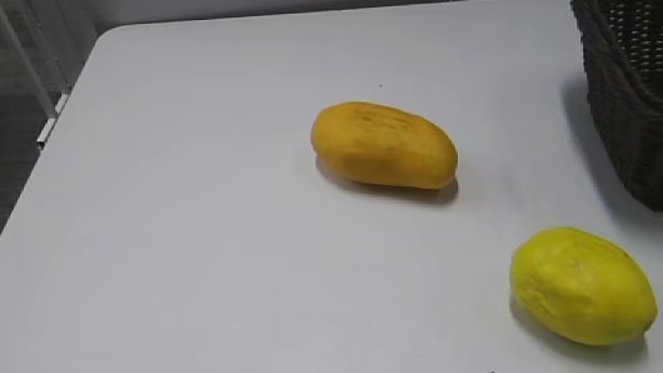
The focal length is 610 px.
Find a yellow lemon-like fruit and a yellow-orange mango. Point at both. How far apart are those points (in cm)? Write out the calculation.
Yellow lemon-like fruit: pixel (582, 287), depth ≈ 32.9 cm
Yellow-orange mango: pixel (384, 145), depth ≈ 42.3 cm
Gap across the image ≈ 13.3 cm
Depth gap = 42.3 - 32.9 = 9.4 cm
Straight-line distance = √(gap across the image² + depth gap²) = √(13.3² + 9.4²) = 16.3 cm
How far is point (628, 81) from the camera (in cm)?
37.3
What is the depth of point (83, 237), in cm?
44.9
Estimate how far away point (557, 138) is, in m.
0.478
